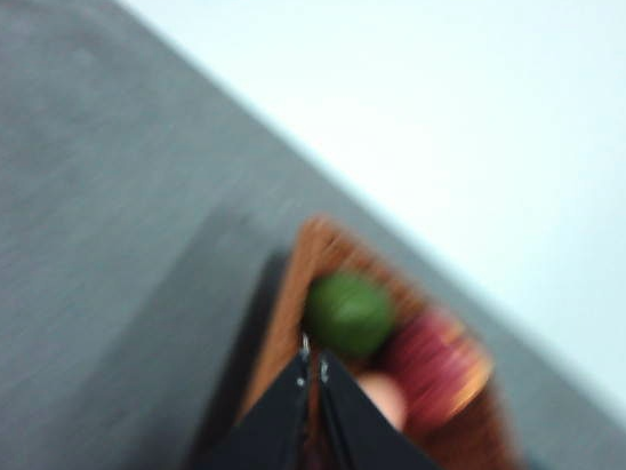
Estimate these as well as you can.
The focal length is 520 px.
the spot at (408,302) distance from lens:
0.435m.
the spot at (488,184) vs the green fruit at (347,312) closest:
The green fruit at (347,312).
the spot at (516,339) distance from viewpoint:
0.766m.
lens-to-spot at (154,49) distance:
0.648m.
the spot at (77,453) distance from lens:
0.222m.
